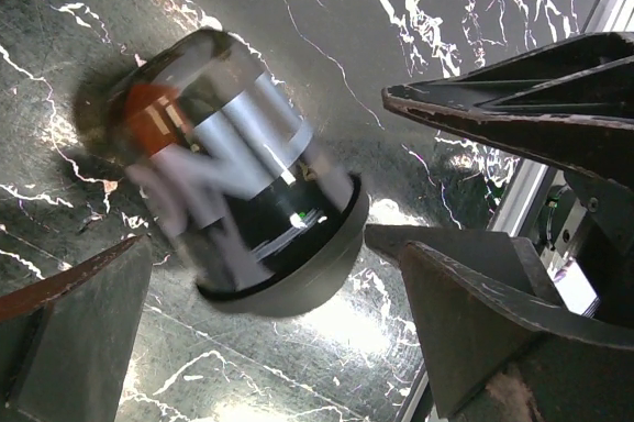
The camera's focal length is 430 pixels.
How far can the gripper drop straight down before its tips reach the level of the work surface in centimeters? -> The tips are 8.4 cm up.
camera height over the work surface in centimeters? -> It's 20.2 cm up.
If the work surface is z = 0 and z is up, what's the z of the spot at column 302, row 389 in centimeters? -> Its height is 0.0 cm.
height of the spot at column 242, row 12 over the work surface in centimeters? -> Its height is 0.0 cm.
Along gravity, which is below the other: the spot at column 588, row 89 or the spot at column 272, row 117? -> It's the spot at column 272, row 117.
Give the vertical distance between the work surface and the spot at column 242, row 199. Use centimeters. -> Its height is 7.2 cm.
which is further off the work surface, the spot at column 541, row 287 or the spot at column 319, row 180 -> It's the spot at column 541, row 287.
